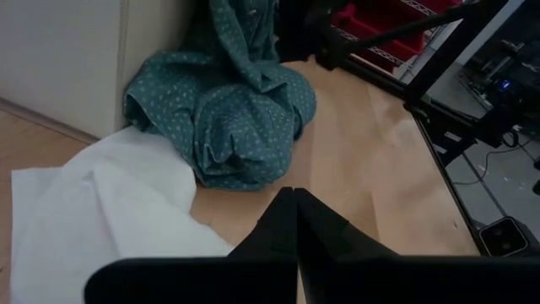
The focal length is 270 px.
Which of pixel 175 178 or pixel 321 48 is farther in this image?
pixel 321 48

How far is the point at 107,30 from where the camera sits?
17.0 centimetres

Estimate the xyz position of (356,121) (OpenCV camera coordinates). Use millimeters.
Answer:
(146, -58, 472)

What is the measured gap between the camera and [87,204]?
18.7cm

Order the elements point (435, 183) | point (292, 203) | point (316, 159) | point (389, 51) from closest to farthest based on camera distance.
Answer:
point (292, 203)
point (316, 159)
point (435, 183)
point (389, 51)

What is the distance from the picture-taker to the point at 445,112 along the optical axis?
0.687 meters

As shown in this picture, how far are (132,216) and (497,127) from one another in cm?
85.4

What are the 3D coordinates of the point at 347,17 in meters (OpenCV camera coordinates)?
(0.497, -0.908, 1.798)

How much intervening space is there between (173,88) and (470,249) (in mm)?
396

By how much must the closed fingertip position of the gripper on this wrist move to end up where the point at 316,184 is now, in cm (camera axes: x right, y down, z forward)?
(4.0, 1.5, 19.8)

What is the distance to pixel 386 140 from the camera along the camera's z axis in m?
0.465

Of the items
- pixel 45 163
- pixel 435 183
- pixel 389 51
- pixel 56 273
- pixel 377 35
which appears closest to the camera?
pixel 56 273

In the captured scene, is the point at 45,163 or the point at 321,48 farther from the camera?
the point at 321,48

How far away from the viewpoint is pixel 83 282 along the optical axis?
0.518 feet

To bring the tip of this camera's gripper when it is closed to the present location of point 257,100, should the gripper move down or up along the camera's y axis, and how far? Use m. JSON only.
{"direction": "up", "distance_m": 0.068}

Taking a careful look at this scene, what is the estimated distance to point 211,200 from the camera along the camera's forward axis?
235 mm

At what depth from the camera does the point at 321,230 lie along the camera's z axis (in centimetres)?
7.1

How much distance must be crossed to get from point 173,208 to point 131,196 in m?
0.031

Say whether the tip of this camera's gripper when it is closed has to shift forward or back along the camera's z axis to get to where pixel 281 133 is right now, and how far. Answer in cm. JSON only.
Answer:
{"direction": "forward", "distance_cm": 13.7}

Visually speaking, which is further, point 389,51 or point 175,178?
point 389,51

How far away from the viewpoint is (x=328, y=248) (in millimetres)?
63

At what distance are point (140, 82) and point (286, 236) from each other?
0.192 meters

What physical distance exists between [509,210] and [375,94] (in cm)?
237.9

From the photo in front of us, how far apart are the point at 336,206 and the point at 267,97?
5.45 inches

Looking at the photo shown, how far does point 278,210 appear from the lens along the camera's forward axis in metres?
0.084

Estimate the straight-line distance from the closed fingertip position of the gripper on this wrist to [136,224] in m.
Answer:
0.131

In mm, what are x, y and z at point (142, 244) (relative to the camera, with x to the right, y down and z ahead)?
(-85, 59, 179)
